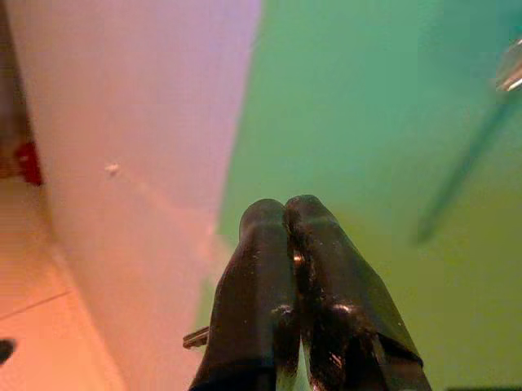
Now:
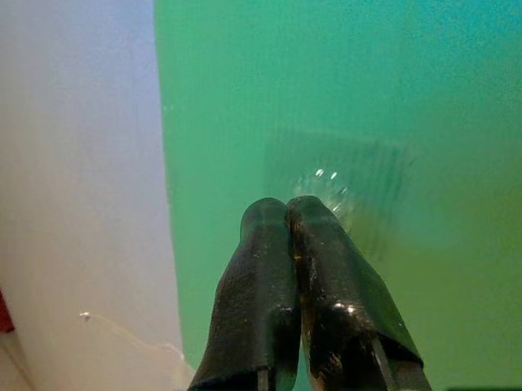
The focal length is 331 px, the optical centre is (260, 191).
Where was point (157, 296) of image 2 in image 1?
[184, 144]
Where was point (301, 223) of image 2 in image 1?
on the gripper
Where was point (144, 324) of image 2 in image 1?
[160, 179]
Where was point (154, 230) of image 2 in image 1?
[200, 44]
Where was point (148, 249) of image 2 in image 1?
[186, 76]
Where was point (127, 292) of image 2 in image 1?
[147, 137]
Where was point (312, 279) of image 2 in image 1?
on the gripper
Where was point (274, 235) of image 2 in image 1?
on the gripper
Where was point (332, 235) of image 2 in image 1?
on the gripper
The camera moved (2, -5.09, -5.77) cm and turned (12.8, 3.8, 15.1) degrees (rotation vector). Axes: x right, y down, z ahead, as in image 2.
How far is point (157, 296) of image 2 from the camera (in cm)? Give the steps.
In image 1: (184, 144)
Lens distortion: small
Corrected for the turn = (184, 144) rotated by (-12.8, -3.8, -15.1) degrees = (161, 242)
Shift in y = 242 − 296 = -54 px
Pixels from centre = 242 − 191 = 51 px
Depth = (focal length × move down − pixels from centre × move ahead) / shift = (331 × (-5.09) − 51 × (-5.77)) / (-54) = (-1684.79 − (-294.27)) / (-54) = -1390.52 / (-54) = 25.8 cm
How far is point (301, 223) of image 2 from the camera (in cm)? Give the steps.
In image 1: it moves with the camera, so can't triangulate
Estimated depth ≈ 8.1 cm
